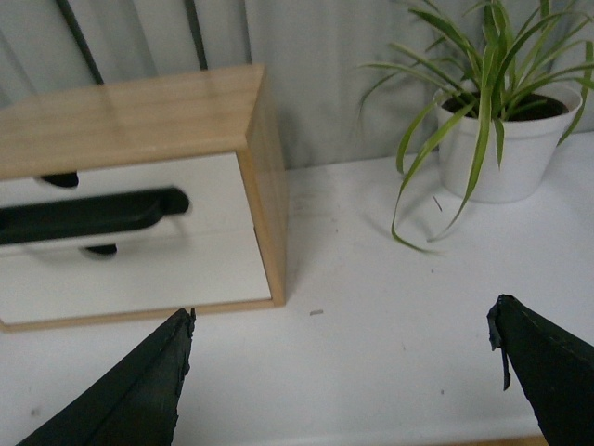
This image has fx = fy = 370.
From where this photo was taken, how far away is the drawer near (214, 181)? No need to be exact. Roughly 32 centimeters
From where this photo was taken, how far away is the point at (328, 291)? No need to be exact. Roughly 44 centimeters
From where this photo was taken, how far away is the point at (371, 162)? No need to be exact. Roughly 68 centimeters
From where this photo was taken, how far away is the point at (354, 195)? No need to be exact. Roughly 60 centimeters
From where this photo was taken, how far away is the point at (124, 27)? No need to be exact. Roughly 52 centimeters
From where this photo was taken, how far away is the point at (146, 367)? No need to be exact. Roughly 8 centimeters
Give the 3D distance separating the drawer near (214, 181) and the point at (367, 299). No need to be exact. Roughly 22 centimeters
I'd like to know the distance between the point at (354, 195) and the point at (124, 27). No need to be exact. Roughly 41 centimeters
